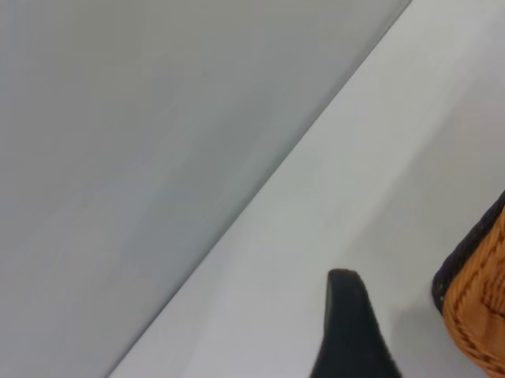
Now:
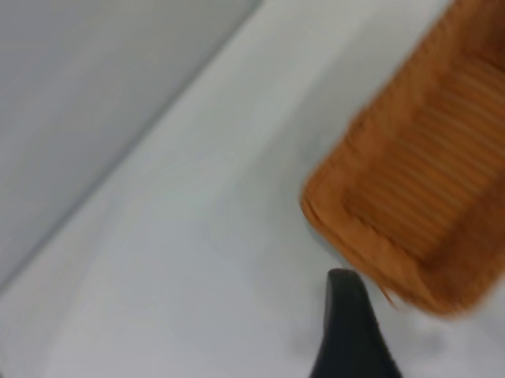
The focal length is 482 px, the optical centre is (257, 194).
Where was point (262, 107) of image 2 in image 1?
[371, 178]
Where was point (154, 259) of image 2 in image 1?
[257, 351]
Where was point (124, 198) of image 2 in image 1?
[223, 280]
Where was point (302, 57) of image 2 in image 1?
[415, 120]
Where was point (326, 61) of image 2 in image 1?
[444, 124]
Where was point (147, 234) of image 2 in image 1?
[249, 321]
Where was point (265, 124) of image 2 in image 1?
[376, 197]
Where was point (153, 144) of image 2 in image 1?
[252, 221]
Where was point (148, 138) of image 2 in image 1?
[247, 214]
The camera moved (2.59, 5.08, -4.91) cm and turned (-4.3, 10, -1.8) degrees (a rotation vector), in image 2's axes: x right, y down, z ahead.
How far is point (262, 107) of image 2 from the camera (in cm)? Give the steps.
Match in image 1: (371, 178)
Lens distortion: small
Corrected for the turn = (371, 178) rotated by (4.3, -10, 1.8) degrees = (286, 145)
Shift in y = 145 - 107 = 38 px
Pixels from centre = 145 - 194 = -49 px
Depth = (focal length * move down - pixels from centre * move ahead) / shift = (482 * 5.08 - (-49) * (-4.91)) / 38 = (2448.56 - 240.59) / 38 = 2207.97 / 38 = 58.1 cm
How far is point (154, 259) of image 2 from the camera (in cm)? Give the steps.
Match in image 1: (257, 351)
Lens distortion: small
Corrected for the turn = (257, 351) rotated by (4.3, -10, 1.8) degrees = (169, 313)
Shift in y = 313 - 259 = 54 px
Pixels from centre = 313 - 194 = 119 px
Depth = (focal length * move down - pixels from centre * move ahead) / shift = (482 * 5.08 - 119 * (-4.91)) / 54 = (2448.56 - (-584.29)) / 54 = 3032.85 / 54 = 56.2 cm
